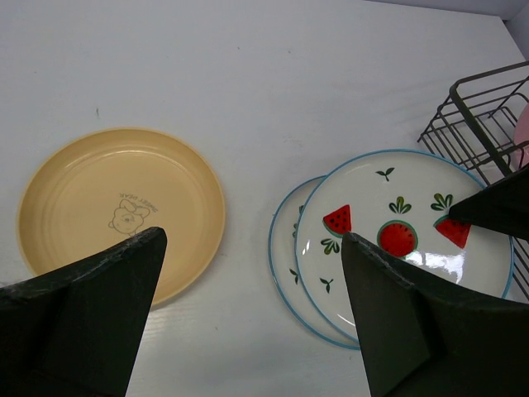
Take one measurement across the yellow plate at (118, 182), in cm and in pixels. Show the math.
Physical span ≈ 19.7 cm
Edge pixels: (28, 186), (221, 234)
Apparent span = √((221 - 28)² + (234 - 186)²) = 199 px
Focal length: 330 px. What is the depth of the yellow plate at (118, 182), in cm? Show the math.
Depth = focal length × physical span / apparent span = 330 × 19.7 / 199 = 32.7 cm
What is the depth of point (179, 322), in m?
0.32
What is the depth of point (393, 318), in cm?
8.9
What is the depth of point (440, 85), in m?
0.56
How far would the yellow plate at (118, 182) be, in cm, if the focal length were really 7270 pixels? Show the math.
Depth = focal length × physical span / apparent span = 7270 × 19.7 / 199 = 719.7 cm
